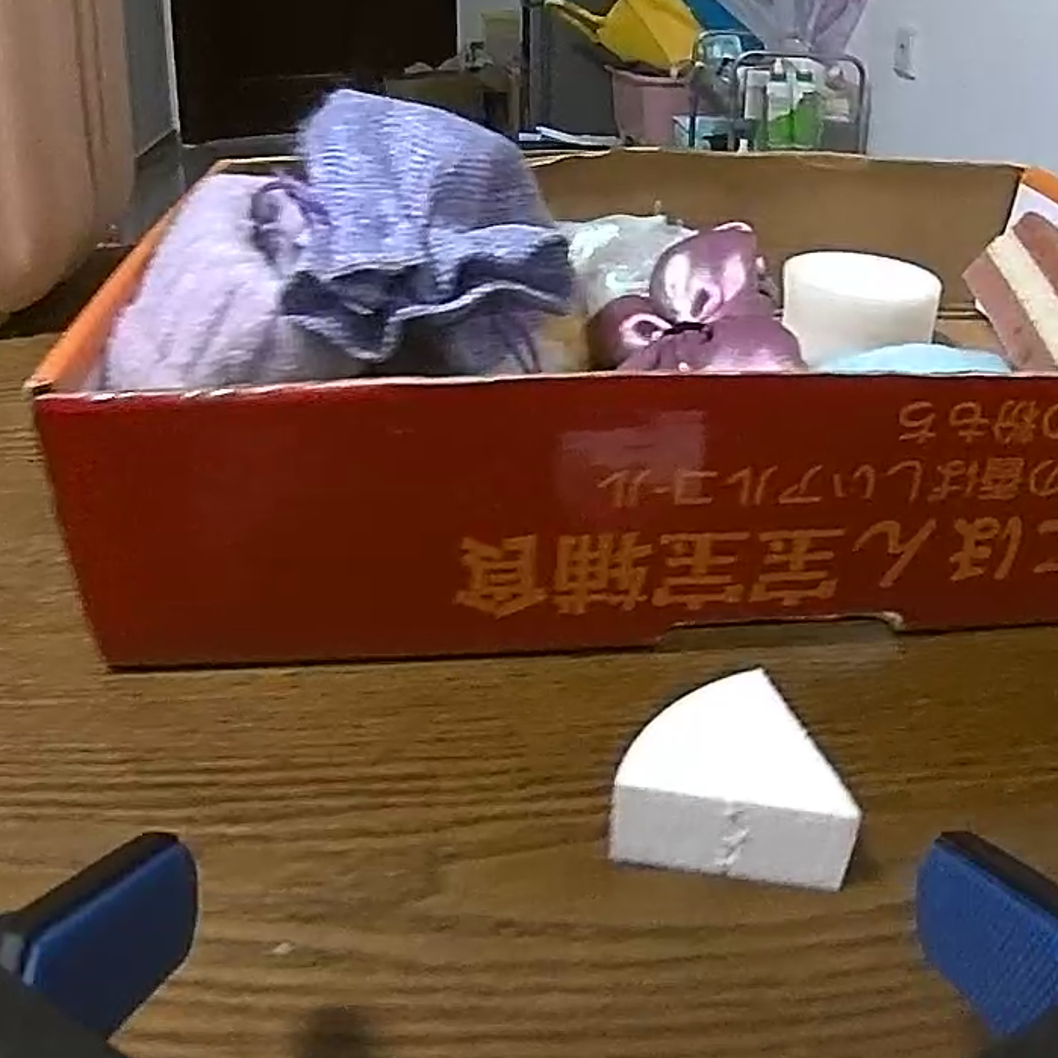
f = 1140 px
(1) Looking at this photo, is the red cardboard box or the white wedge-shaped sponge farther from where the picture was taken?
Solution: the red cardboard box
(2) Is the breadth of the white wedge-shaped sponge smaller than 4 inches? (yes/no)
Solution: yes
